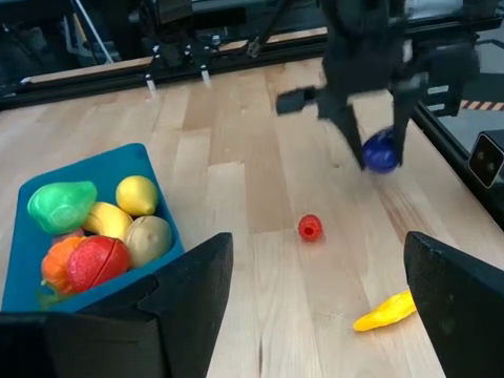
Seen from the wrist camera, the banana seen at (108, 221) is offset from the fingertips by 17.8 cm to the left.
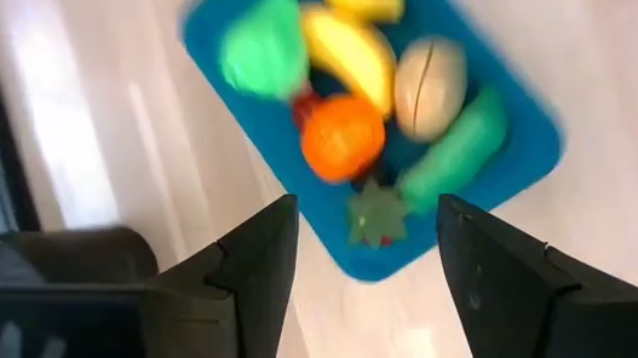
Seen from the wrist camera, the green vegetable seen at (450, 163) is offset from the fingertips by 4.9 cm to the right.
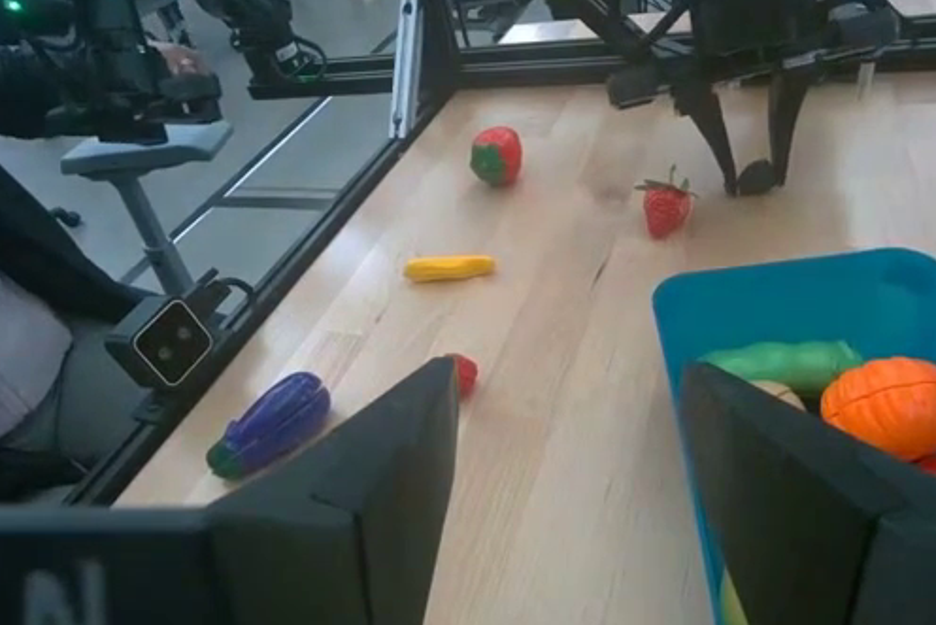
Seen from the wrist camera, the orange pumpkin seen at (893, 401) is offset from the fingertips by 14.8 cm to the right.
